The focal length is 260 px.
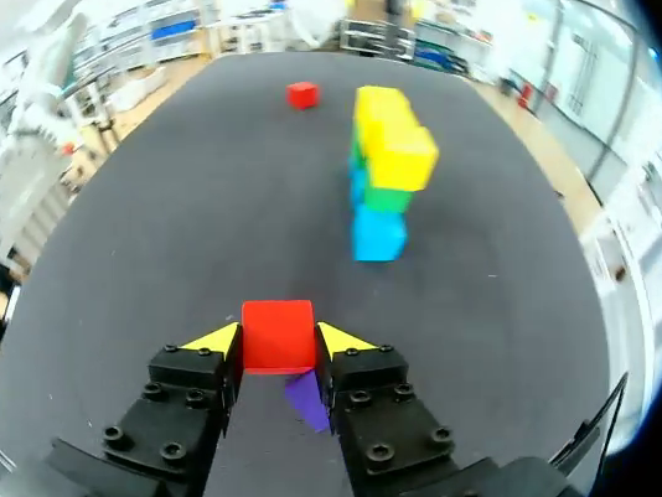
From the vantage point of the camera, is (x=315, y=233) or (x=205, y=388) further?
(x=315, y=233)

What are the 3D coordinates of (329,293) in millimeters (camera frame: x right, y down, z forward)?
(-1, 31, 180)

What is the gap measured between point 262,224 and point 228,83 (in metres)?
0.358

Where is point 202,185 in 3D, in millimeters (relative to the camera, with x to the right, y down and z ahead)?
(-124, -61, 228)

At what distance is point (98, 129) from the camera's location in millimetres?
927

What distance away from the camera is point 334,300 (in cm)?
17.7

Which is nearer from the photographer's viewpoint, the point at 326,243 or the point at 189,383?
the point at 189,383

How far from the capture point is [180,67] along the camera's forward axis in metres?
2.670

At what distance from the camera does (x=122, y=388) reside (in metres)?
0.117

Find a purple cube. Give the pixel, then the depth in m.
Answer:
[305,400], 0.115 m

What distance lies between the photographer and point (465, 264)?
0.205 m

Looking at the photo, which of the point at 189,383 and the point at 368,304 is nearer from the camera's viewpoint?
the point at 189,383

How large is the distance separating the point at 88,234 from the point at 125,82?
3687 millimetres

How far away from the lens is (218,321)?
15.9 centimetres

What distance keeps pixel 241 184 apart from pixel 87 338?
0.199 metres

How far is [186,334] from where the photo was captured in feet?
0.491

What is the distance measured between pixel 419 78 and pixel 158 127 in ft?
1.760

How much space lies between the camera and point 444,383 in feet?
0.491
